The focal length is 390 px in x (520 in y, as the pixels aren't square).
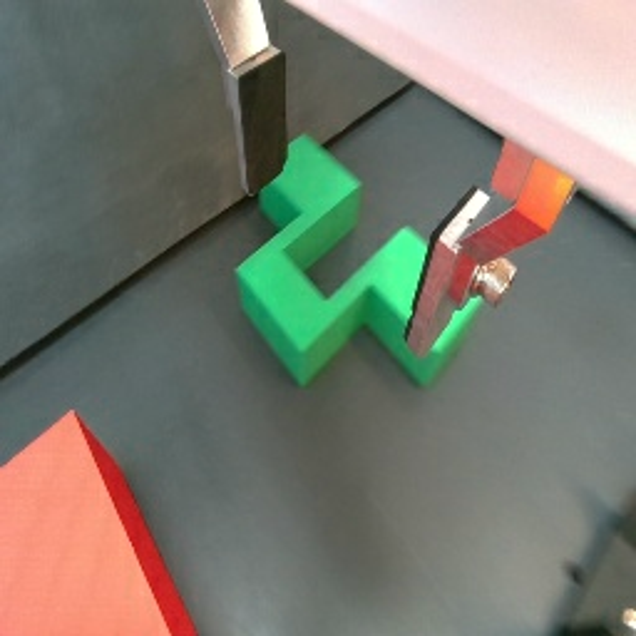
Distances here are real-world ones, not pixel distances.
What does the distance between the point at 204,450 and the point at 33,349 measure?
0.417ft

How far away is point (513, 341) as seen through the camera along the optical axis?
0.252m

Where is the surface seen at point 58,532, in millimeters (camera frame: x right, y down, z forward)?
(-96, 60, 146)

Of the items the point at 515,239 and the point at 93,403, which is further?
the point at 93,403

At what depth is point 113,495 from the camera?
0.515 feet

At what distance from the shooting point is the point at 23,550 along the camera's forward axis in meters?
0.143

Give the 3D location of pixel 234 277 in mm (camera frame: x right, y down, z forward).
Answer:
(-53, -23, 273)

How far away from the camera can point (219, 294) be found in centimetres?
26.5

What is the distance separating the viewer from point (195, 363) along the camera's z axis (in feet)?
0.792

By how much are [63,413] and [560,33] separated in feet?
0.846

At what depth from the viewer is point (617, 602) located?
18.1 centimetres

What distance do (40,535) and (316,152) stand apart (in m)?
0.234

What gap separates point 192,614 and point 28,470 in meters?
0.087

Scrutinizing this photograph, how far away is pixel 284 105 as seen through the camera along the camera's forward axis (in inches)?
6.33

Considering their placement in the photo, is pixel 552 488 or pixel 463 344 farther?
pixel 463 344

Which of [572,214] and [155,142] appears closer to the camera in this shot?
[155,142]

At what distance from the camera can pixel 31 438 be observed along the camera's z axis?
218 millimetres

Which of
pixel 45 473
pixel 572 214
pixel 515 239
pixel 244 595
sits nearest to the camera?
pixel 515 239

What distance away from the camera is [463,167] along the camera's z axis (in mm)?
329

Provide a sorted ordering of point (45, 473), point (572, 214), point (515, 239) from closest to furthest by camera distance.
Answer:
point (515, 239) < point (45, 473) < point (572, 214)

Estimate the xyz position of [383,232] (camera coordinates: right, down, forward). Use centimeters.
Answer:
(5.5, -5.0, 29.3)

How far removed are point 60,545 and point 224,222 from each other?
195mm

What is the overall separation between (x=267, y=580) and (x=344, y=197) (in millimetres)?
182
